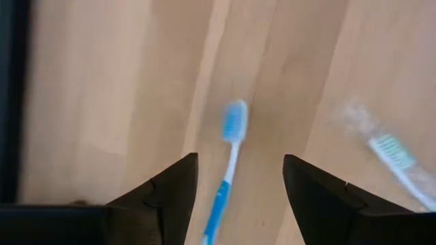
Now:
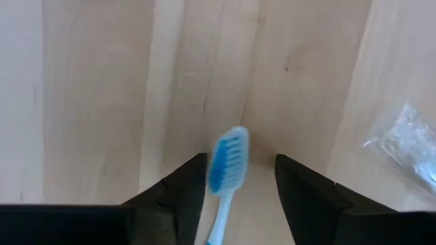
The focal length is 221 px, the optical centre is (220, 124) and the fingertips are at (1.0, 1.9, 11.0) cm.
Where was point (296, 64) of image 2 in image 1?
[289, 67]
